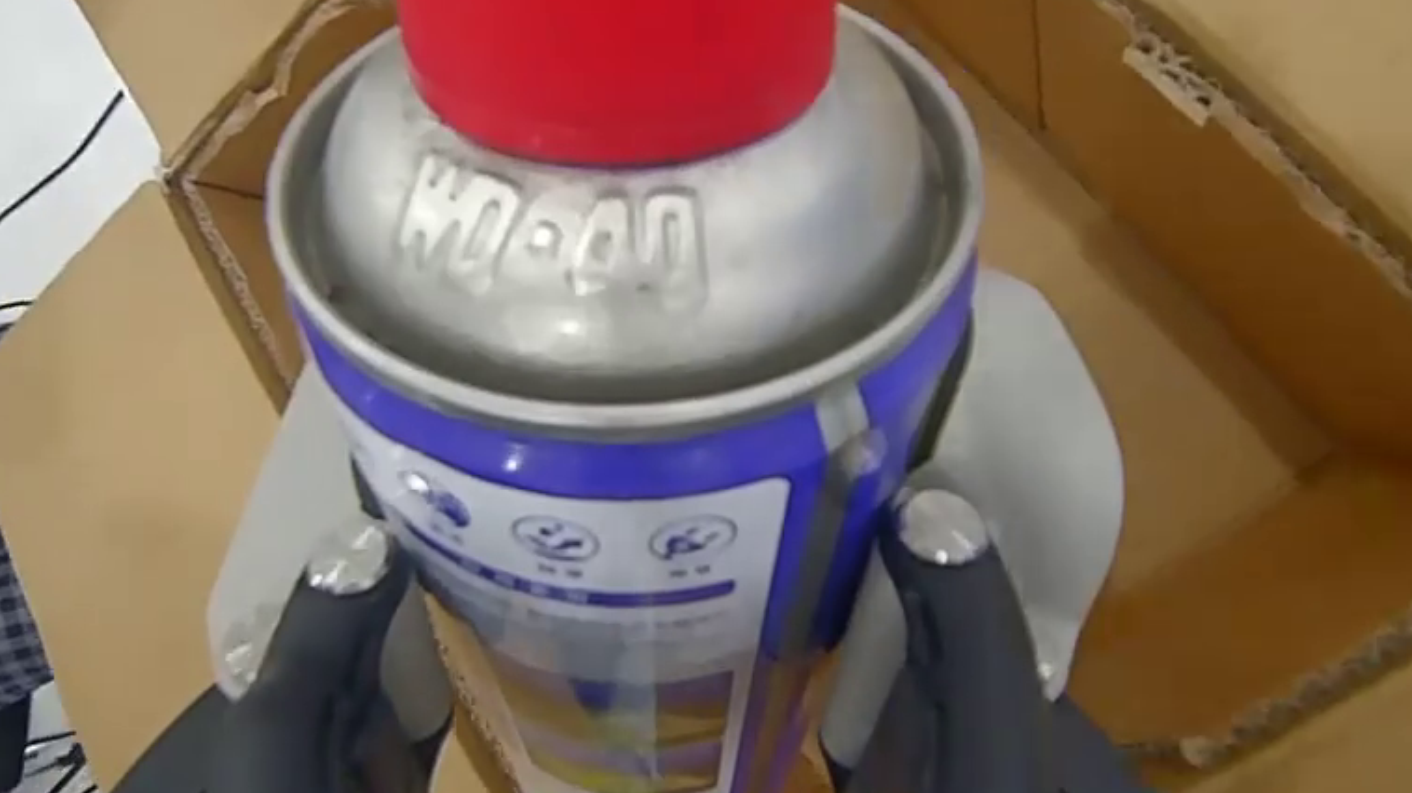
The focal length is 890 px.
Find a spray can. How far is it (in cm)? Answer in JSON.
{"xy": [624, 244], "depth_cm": 6.2}
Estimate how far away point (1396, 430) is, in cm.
21.1
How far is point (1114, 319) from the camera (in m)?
0.308
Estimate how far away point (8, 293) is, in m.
1.486
